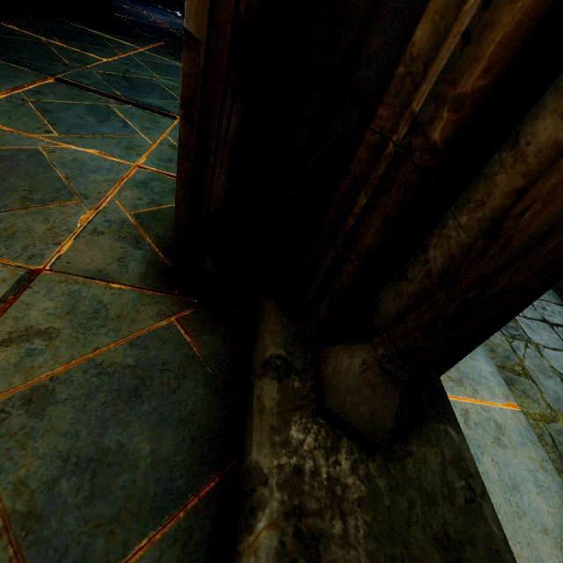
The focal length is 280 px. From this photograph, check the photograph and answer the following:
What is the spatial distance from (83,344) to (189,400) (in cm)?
44

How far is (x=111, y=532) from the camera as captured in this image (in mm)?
733

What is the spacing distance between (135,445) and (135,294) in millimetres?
616

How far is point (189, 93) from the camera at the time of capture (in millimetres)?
850

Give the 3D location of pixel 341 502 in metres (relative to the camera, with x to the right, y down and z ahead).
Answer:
(0.15, 0.54, 0.69)

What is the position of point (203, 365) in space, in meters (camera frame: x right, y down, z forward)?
(-0.31, 0.33, 1.12)

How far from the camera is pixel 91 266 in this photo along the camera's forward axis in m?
1.31

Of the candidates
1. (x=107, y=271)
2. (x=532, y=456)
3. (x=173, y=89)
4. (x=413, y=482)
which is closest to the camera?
(x=413, y=482)

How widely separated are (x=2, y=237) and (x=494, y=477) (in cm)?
304

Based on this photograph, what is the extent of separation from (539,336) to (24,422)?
16.5ft

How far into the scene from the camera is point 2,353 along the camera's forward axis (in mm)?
937

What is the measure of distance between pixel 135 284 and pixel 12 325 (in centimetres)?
44

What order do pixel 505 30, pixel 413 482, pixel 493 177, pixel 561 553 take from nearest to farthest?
pixel 505 30 < pixel 493 177 < pixel 413 482 < pixel 561 553

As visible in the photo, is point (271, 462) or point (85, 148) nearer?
point (271, 462)

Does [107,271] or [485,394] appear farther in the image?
[485,394]

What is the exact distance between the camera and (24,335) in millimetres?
994

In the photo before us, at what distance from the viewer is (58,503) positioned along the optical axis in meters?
0.74

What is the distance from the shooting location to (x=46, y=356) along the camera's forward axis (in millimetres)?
969

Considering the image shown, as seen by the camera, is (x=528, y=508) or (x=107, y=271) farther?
(x=528, y=508)

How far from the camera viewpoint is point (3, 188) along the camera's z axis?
1456 mm

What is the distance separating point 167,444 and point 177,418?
82mm

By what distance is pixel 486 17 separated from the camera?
46 centimetres

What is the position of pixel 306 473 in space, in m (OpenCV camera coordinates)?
(0.06, 0.48, 0.71)
